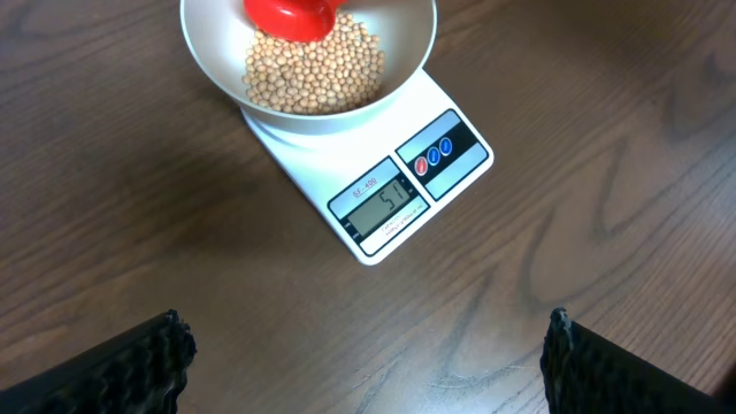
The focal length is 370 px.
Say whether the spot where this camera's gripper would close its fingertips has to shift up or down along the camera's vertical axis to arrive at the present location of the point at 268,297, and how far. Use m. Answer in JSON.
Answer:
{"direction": "down", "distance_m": 0.035}

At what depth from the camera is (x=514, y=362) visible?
0.963 feet

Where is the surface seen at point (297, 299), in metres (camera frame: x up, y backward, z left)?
(-0.071, -0.289, 0.057)

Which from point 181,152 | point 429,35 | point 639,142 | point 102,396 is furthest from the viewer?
point 639,142

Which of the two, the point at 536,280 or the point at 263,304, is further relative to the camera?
the point at 536,280

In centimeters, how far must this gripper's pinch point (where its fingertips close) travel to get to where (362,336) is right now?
20.2

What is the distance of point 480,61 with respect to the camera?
14.43 inches

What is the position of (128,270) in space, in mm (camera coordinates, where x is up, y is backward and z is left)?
(-48, -280, 184)

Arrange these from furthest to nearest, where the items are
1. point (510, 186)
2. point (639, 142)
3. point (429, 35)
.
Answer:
point (639, 142)
point (510, 186)
point (429, 35)

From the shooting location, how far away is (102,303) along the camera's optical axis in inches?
10.72

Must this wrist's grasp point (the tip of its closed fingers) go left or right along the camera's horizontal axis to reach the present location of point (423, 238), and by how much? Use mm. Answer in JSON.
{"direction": "right", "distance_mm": 45}

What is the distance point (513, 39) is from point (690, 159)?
0.209 metres

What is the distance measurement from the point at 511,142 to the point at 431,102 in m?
0.085

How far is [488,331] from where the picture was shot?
298 mm

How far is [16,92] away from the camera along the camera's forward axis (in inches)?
12.16

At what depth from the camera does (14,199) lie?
0.285 metres

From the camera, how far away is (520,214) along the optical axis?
1.074 ft

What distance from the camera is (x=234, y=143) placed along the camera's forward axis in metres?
0.317

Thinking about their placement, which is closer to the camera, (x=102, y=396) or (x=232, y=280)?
(x=102, y=396)

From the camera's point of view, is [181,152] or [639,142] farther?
[639,142]

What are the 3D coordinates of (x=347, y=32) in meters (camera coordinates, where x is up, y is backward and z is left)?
(0.145, -0.308, 0.019)

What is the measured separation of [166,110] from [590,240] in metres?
0.386

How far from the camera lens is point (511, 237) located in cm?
32.1

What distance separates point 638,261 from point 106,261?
0.440 meters

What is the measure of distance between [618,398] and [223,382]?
0.265 m

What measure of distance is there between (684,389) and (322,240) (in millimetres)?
258

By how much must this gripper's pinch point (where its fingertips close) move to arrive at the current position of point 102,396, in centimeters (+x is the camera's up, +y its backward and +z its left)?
(-0.1, 2.8, 4.8)
